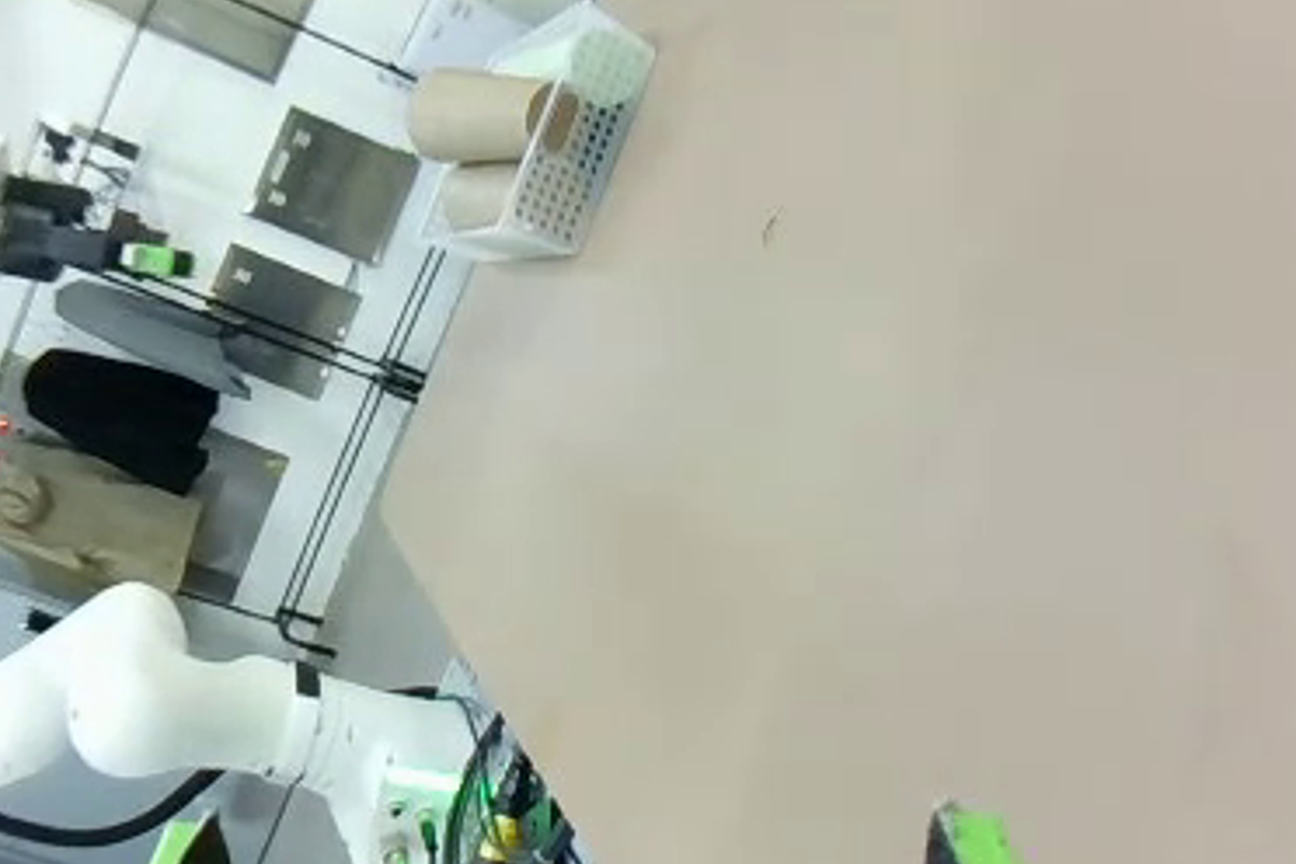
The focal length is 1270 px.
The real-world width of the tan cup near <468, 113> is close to 73 mm.
